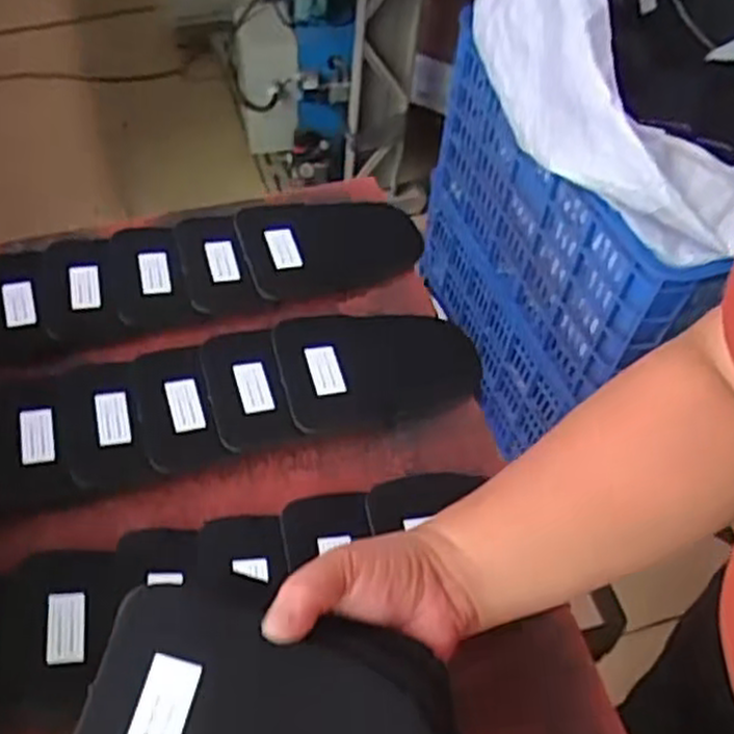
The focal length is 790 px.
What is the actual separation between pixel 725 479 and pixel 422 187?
1.504 metres

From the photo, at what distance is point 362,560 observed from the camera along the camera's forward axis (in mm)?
352

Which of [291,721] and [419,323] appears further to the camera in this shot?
[419,323]

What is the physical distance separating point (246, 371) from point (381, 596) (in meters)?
0.237

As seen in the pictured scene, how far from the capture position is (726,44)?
123.7cm

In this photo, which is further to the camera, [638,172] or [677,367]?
[638,172]

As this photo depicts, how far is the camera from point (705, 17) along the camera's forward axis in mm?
1211

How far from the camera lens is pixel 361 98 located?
157.8cm

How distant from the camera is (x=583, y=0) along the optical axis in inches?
37.49

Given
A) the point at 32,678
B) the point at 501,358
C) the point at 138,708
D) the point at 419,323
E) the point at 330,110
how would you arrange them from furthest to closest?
the point at 330,110, the point at 501,358, the point at 419,323, the point at 32,678, the point at 138,708

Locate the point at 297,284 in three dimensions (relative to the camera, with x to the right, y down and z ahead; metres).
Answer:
(-0.055, -0.062, 0.616)

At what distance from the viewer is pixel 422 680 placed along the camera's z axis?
341 mm

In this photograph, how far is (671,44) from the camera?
1222 millimetres

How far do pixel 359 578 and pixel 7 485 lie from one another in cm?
27.2

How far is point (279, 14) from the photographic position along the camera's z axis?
155.4cm

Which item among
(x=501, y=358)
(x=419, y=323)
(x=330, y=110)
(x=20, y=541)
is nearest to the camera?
(x=20, y=541)

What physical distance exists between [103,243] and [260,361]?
16.9cm

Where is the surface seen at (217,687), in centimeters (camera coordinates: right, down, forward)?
(-6.2, 13.4, 31.5)

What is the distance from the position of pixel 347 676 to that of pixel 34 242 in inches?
17.48

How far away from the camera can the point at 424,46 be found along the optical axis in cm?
158.1

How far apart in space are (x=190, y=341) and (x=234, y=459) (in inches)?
4.39

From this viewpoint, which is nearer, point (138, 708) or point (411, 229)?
point (138, 708)

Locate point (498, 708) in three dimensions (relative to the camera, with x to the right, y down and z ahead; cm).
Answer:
(7.6, 19.9, 45.2)
